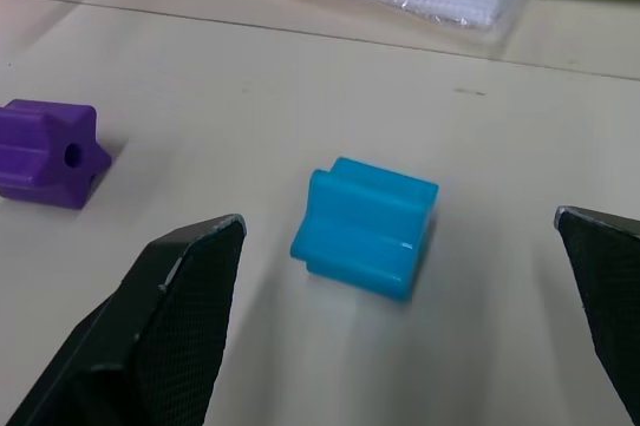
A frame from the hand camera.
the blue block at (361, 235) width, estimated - 31 mm
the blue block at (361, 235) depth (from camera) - 119 mm
